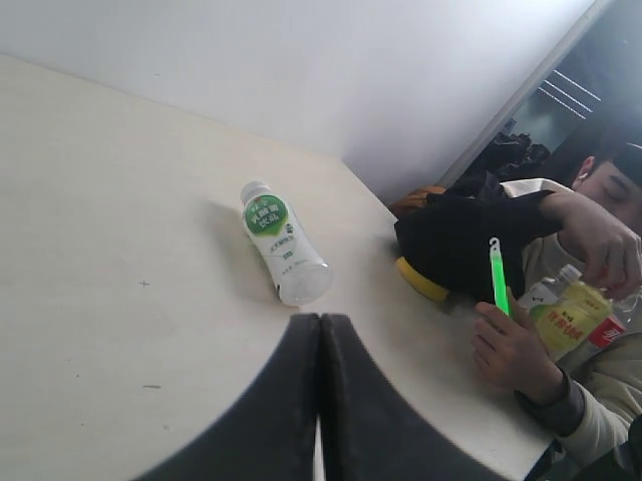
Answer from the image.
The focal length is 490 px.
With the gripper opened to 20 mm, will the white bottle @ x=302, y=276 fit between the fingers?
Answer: nope
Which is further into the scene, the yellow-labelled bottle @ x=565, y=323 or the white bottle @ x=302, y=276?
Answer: yellow-labelled bottle
